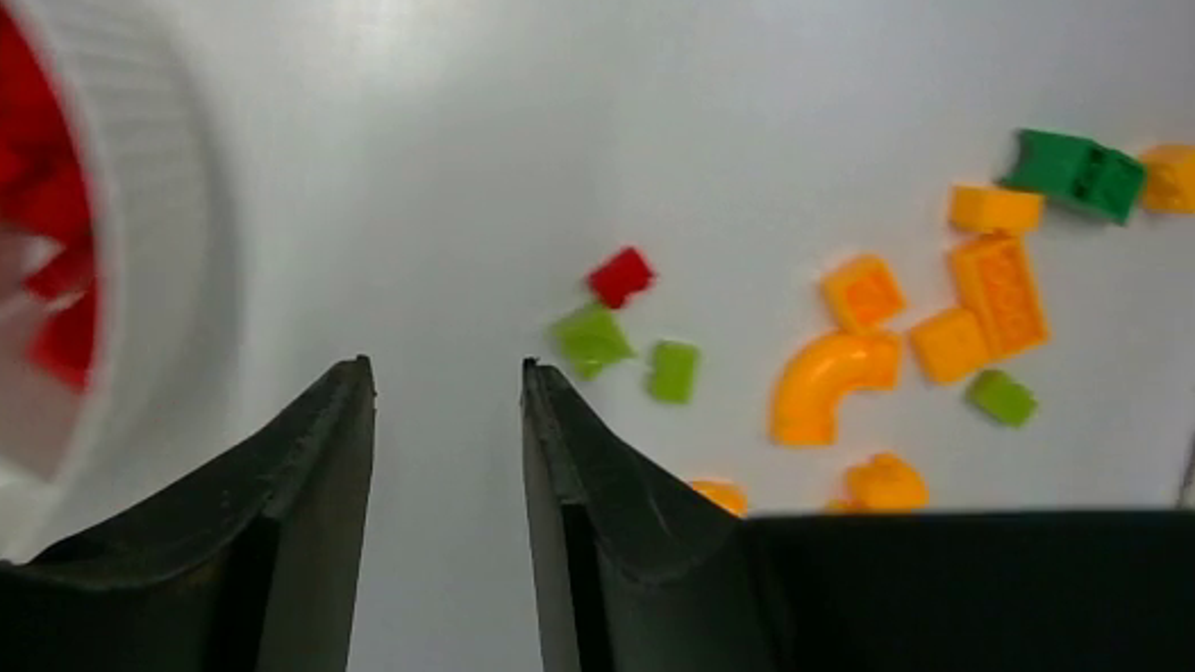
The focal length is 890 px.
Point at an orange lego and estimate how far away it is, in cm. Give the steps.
Position in the image: (998, 289)
Edge pixels: (966, 306), (1034, 284)
Size in pixels = sqrt((1034 - 966)**2 + (306 - 284)**2) = 71 px
True size ~ 1.9 cm
Distance = focal length * true size / size in pixels = 890 * 1.9 / 71 = 23.8 cm
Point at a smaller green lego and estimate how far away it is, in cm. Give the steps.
Position in the image: (589, 334)
Edge pixels: (574, 311), (606, 366)
Size in pixels = sqrt((606 - 574)**2 + (366 - 311)**2) = 64 px
True size ~ 1.7 cm
Distance = focal length * true size / size in pixels = 890 * 1.7 / 64 = 23.6 cm
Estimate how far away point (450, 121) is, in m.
0.232
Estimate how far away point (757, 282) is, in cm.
24.4
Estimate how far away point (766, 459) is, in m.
0.253
